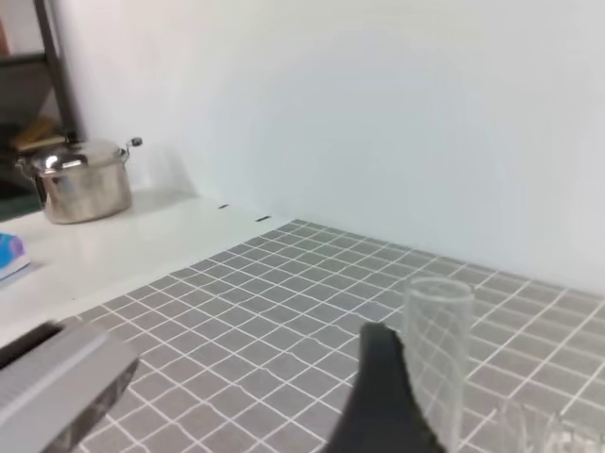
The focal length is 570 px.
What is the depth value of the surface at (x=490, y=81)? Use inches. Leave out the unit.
29.3
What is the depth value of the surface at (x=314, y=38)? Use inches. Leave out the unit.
36.8
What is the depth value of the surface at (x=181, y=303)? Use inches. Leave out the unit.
32.5
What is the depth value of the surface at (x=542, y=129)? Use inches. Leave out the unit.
28.2
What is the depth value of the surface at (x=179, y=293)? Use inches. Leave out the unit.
33.7
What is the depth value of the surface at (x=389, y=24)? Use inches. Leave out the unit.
32.4
